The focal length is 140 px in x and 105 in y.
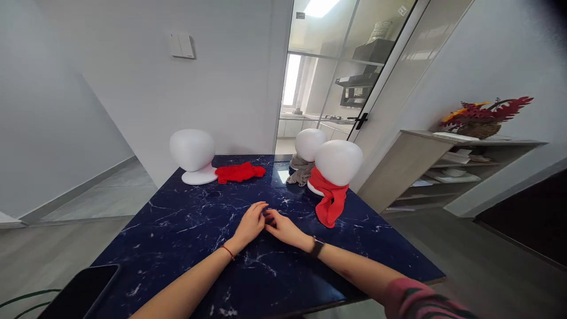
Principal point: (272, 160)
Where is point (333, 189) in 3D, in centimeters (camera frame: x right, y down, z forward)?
(22.6, 14.3, 50.9)

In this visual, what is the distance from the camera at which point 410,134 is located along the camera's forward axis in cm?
95.8

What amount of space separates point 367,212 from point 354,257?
0.257 m

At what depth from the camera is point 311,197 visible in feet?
1.835

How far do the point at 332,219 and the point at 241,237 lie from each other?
30.1 cm

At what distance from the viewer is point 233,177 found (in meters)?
0.627

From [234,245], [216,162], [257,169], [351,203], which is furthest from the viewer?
[216,162]

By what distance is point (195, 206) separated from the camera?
485 mm

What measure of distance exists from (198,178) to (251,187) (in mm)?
236

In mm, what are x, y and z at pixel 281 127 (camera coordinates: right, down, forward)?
(225, -999, 3204)

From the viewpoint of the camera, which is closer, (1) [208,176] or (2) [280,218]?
(2) [280,218]

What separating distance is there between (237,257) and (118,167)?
8.977 ft

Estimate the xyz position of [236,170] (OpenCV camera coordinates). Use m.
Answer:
(-0.168, 0.067, 0.656)

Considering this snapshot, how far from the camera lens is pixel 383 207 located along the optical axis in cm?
131.4

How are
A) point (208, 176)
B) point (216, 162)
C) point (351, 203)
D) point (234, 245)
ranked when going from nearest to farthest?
point (234, 245) → point (351, 203) → point (208, 176) → point (216, 162)

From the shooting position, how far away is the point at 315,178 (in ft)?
1.841

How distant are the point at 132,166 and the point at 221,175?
2208 mm

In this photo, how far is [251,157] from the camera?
87.9 cm

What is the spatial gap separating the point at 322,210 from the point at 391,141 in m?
1.052

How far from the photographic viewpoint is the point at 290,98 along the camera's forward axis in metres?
3.233

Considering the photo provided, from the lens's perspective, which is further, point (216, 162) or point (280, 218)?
point (216, 162)

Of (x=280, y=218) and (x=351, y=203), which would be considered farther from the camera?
(x=351, y=203)

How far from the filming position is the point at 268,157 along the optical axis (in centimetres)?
89.0
